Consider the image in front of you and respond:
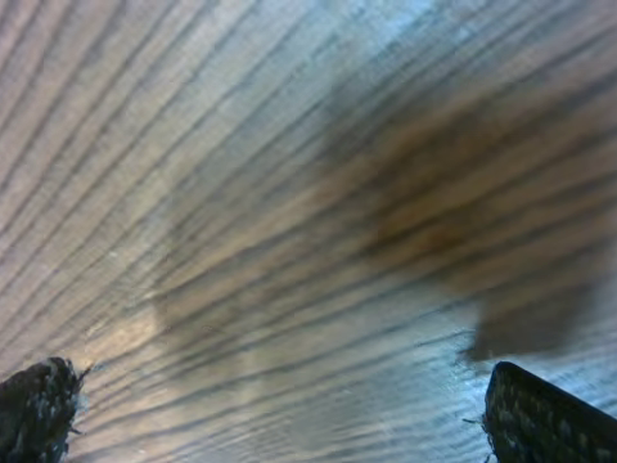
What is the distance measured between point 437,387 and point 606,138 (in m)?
0.072

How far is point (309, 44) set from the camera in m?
0.096

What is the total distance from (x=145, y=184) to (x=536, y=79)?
10.0cm

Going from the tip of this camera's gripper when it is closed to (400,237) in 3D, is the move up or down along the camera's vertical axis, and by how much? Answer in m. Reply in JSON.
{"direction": "up", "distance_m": 0.033}

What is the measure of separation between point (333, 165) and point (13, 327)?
0.449 feet

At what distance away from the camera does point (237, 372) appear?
130 millimetres

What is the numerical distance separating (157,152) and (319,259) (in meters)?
0.054

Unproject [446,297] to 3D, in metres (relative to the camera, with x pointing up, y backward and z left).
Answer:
(-0.017, -0.106, -0.034)

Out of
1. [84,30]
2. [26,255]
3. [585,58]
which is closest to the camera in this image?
[585,58]

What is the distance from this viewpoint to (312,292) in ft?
0.377

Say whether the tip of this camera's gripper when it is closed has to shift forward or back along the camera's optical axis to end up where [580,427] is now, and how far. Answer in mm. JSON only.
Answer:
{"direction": "back", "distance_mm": 25}

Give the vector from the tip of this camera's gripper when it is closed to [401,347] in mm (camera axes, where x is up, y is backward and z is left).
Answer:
(3, -18, -30)

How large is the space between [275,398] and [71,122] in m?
0.103

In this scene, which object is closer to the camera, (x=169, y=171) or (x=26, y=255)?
(x=169, y=171)

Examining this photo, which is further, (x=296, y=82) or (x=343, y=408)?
(x=343, y=408)

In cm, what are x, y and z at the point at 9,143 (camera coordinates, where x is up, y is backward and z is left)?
(2.8, -12.5, 9.4)

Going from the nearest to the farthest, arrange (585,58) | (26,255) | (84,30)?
(585,58)
(84,30)
(26,255)

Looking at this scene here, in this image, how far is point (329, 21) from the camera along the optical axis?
93 millimetres

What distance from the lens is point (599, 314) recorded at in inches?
3.87

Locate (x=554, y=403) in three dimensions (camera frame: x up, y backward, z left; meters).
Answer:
(-0.031, -0.076, -0.044)

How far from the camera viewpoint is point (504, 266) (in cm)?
10.0

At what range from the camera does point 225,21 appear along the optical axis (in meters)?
0.099

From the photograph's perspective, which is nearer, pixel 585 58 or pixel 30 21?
pixel 585 58

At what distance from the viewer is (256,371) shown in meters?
0.128

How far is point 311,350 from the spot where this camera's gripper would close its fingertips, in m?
0.026

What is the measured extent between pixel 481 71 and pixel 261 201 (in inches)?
2.33

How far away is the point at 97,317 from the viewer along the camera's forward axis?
13.8 cm
